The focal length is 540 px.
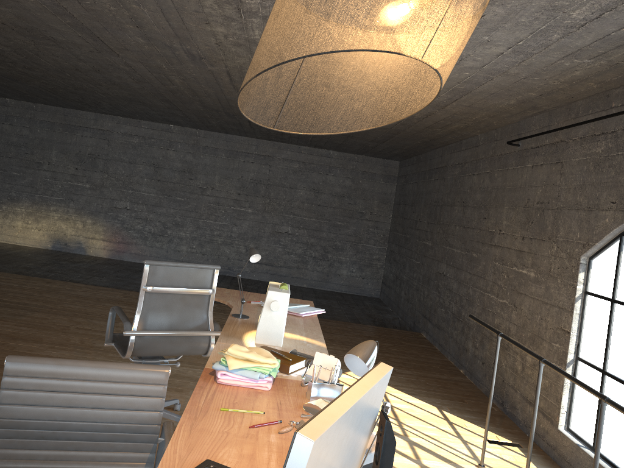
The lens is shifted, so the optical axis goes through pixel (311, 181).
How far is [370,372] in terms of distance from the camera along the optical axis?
3.60 feet

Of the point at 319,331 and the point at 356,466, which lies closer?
the point at 356,466

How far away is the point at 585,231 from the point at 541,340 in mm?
928

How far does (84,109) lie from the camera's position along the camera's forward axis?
961 centimetres

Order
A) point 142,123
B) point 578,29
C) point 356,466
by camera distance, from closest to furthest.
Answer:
point 356,466, point 578,29, point 142,123

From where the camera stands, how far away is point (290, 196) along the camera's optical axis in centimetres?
1005

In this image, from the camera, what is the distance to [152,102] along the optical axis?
24.6 feet

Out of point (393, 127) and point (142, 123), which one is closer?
point (393, 127)

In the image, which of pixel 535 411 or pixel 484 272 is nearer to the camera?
pixel 535 411

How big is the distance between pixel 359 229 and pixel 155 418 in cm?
852

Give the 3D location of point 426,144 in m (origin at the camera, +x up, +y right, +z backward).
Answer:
(0.51, 1.58, -7.46)

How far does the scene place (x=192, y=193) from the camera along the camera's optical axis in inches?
392

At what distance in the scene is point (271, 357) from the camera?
211cm

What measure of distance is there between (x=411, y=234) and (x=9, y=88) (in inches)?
261

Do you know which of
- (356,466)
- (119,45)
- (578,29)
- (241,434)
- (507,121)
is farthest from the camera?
(507,121)

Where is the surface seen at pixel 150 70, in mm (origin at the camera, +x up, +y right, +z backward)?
(1099, -1600, -5338)

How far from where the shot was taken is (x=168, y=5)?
10.8 ft

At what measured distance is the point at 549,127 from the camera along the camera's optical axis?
14.5 ft

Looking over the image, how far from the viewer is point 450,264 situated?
20.8 feet

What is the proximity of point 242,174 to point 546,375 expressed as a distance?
701cm

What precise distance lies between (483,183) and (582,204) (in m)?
1.94

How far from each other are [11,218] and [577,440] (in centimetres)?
960

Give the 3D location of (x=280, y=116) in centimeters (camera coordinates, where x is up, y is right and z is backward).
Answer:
(15, -7, -125)
